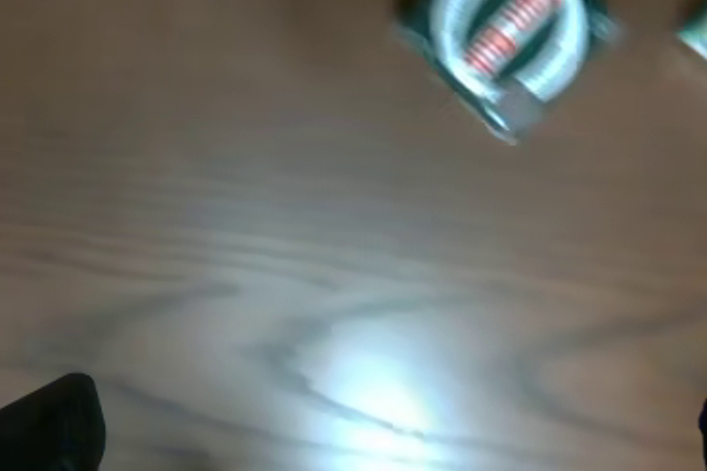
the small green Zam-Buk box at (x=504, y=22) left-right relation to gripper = right
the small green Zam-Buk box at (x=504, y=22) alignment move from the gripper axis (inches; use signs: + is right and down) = 1.6, -1.1
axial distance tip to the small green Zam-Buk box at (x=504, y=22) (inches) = 6.6
